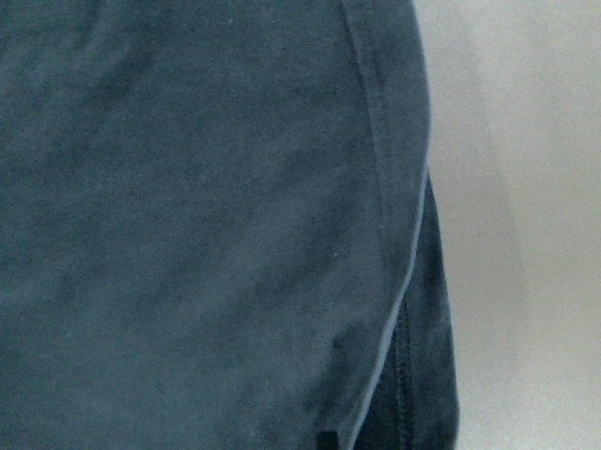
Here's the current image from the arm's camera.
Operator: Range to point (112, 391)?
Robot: 166 mm
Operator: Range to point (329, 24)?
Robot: 150 mm
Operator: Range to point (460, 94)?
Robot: 155 mm
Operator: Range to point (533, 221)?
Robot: 159 mm
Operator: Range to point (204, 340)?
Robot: 162 mm
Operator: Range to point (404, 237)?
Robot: 155 mm
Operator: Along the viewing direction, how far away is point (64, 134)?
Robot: 156 mm
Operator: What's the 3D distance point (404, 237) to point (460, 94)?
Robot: 55 mm
